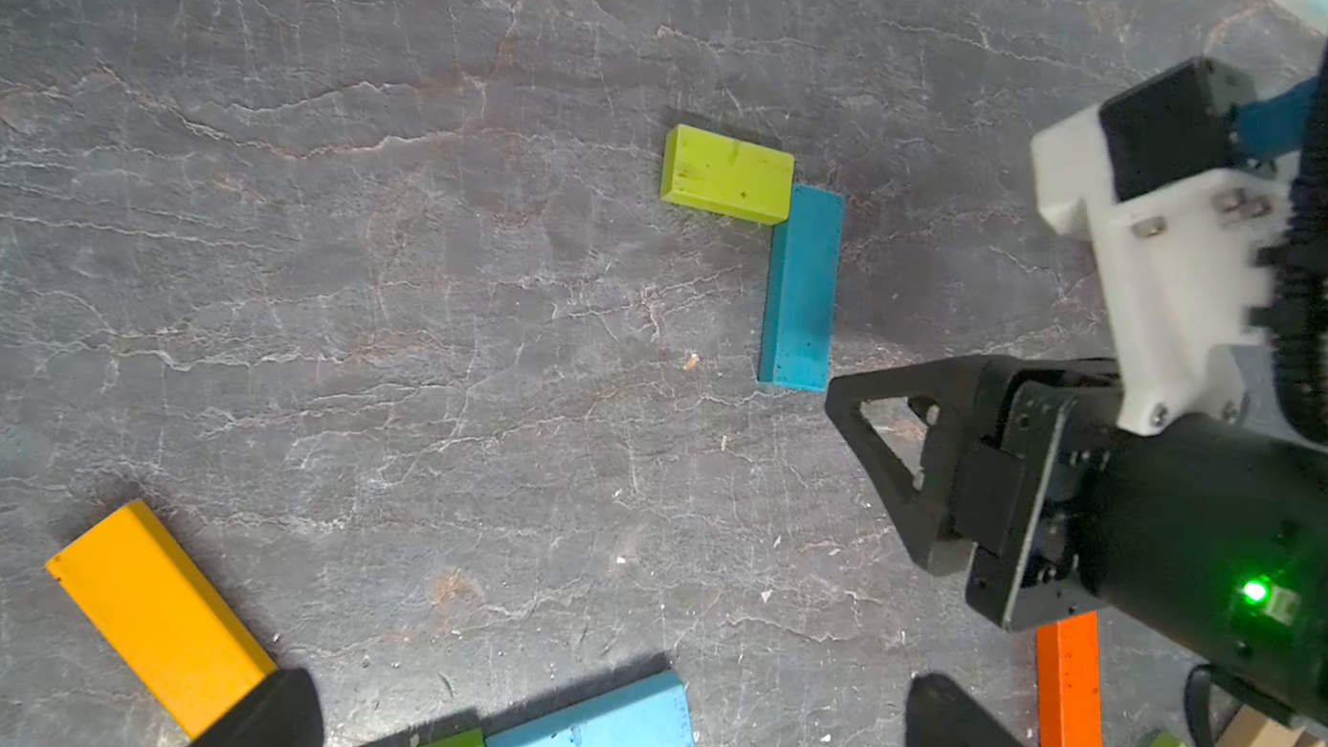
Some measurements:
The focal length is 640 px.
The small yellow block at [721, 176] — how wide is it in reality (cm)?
3.3 cm
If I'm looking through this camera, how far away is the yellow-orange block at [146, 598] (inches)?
8.7 in
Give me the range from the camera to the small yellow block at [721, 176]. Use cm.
29.0 cm
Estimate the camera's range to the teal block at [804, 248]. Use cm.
30.1 cm
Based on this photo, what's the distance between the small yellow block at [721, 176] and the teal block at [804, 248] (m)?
0.051 m
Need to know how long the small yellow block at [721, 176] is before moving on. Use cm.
6.2 cm
